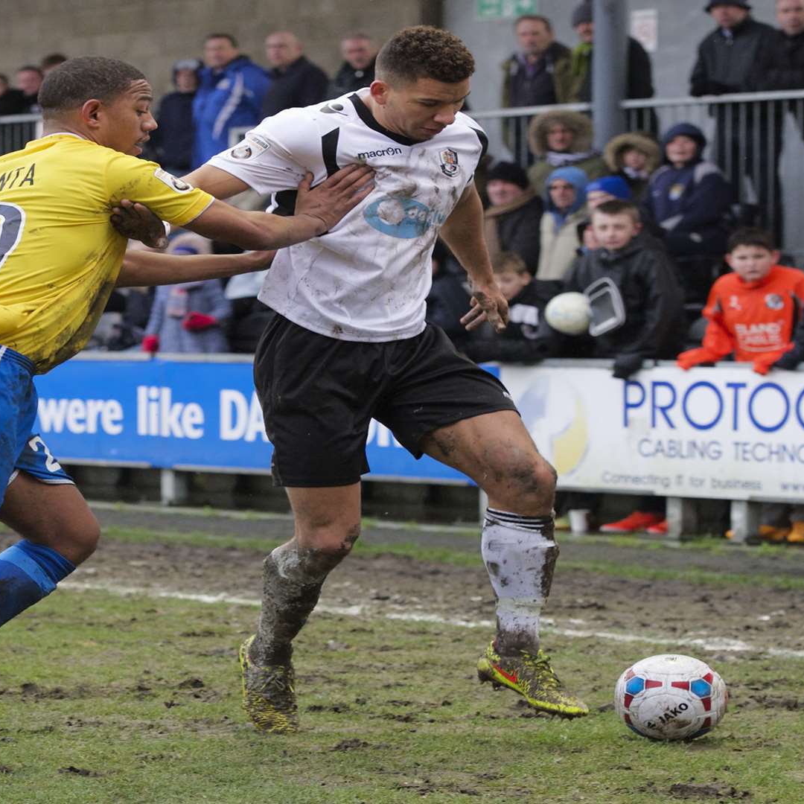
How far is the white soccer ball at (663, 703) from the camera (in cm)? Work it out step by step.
Edges: (614, 697), (727, 697)
Real size ≈ 34.4 cm
Size in the image = 727 − 614 = 113 px
Focal length ≈ 1770 px
Depth = focal length × real size ÷ size in the image = 1770 × 34.4 ÷ 113 = 538.8 cm
